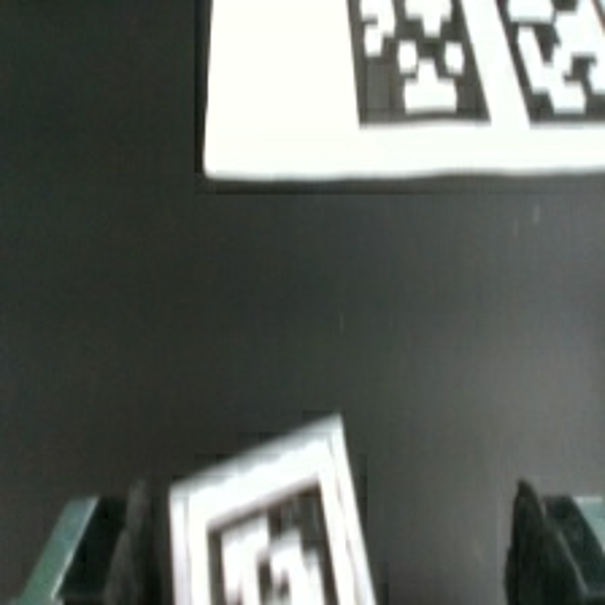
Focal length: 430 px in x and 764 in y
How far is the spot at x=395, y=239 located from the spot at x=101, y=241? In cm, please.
Best guess: 8.8 centimeters.
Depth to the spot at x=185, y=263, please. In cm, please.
Estimated at 12.5 centimeters.
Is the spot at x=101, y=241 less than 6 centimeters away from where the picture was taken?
no
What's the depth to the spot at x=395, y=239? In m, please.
Roughly 0.132 meters from the viewpoint.
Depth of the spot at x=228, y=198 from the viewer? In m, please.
Around 0.134 meters.
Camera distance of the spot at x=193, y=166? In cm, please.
Looks like 13.8 centimeters.
